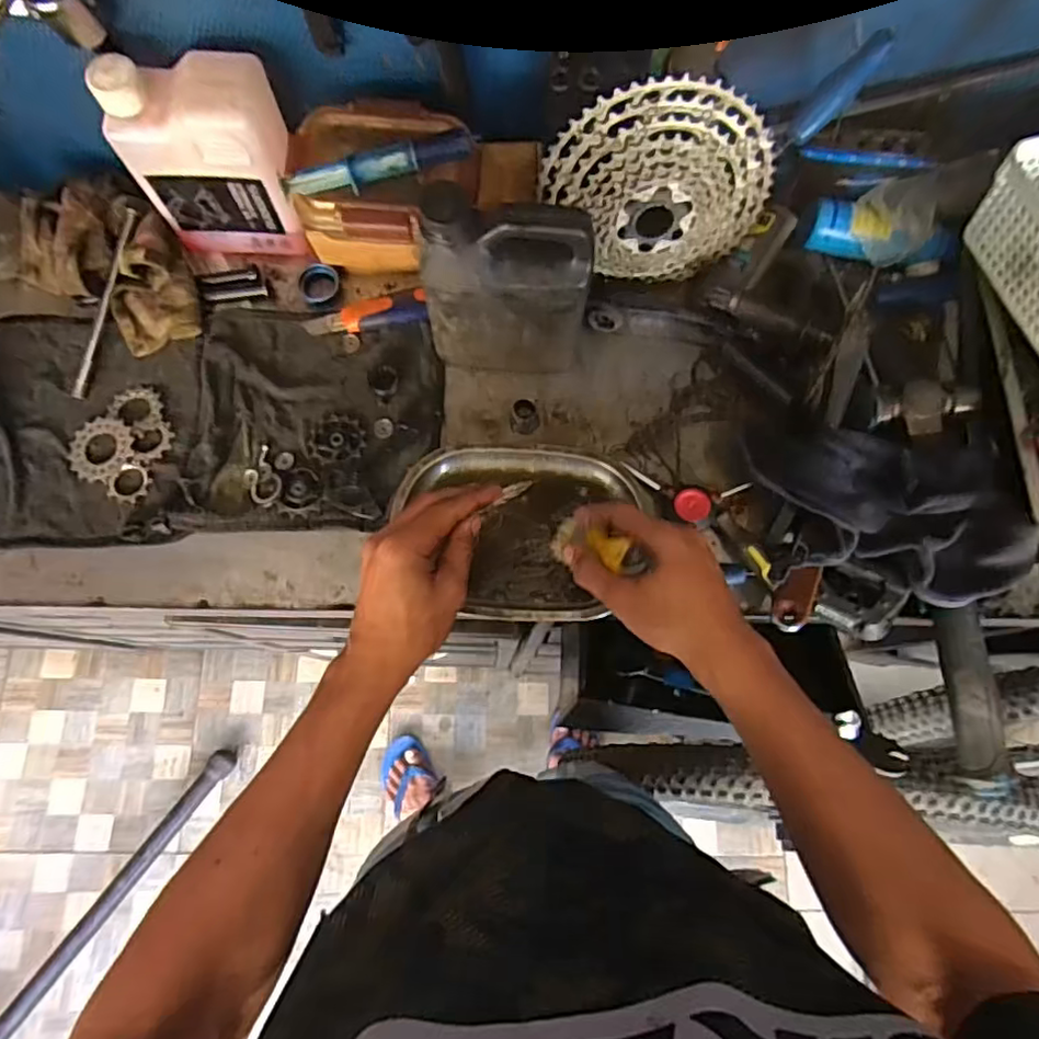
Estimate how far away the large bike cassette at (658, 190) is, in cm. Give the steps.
Opposite edges: (538, 180), (774, 180)
Real size ≈ 19.5 cm
Apparent size = 774 − 538 = 236 px
Focal length ≈ 660 px
Depth = focal length × real size ÷ apparent size = 660 × 19.5 ÷ 236 = 54.5 cm
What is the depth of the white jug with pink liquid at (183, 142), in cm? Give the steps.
Opposite edges: (88, 63), (309, 253)
Real size ≈ 24.8 cm
Apparent size = √((309 − 88)² + (253 − 63)²) = 291 px
Depth = focal length × real size ÷ apparent size = 660 × 24.8 ÷ 291 = 56.2 cm
